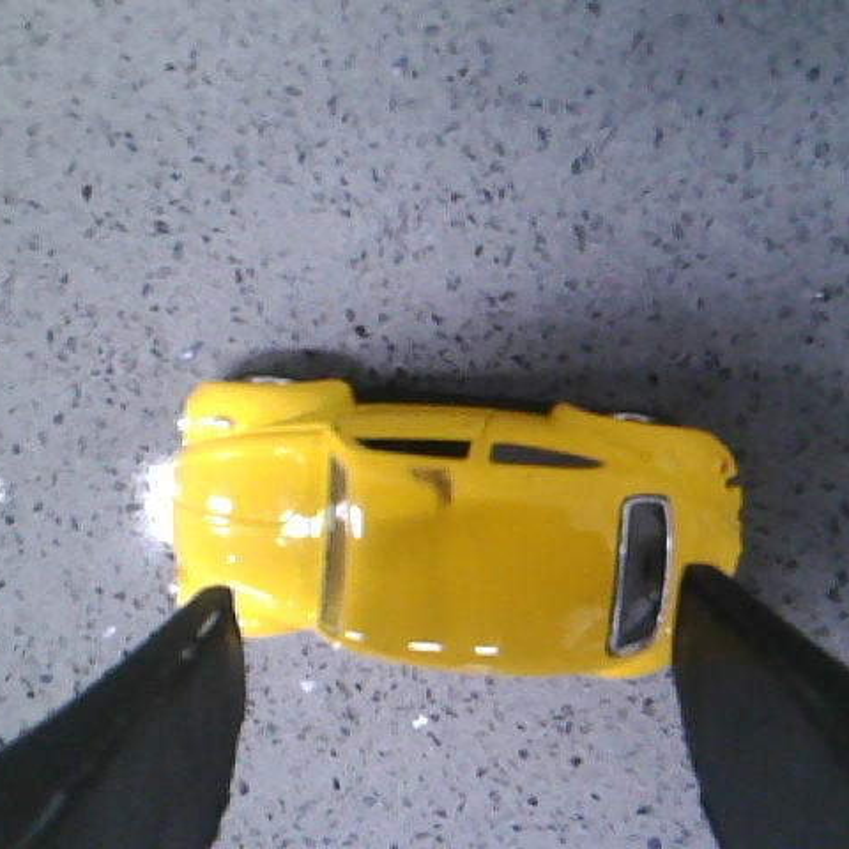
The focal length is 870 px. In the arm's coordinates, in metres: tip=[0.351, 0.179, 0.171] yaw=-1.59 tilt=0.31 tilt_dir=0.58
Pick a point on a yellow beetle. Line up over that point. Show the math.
Yellow beetle: at (434, 535)
Where the gripper would land: (494, 594)
Offset right in the image ≈ -0.009 m
Offset up in the image ≈ 0.009 m
Image right, in the arm's axes = (cos(yaw), sin(yaw)) = (cos(-1.59), sin(-1.59)) = (-0.019, -1.000)
Image up, in the arm's axes = (-sin(yaw), cos(yaw)) = (1.000, -0.019)
Move = offset right × image right + offset up × image up = -0.009 × (-0.019, -1.000) + 0.009 × (1.000, -0.019) = (0.009, 0.009) m
Target = tip + move = (0.351, 0.179) + (0.009, 0.009) = (0.360, 0.188) m
Length of the move = √(0.009² + 0.009²) = 0.013 m
Already lined up (within 0.02 m)? 0.013 < 0.02, so yes
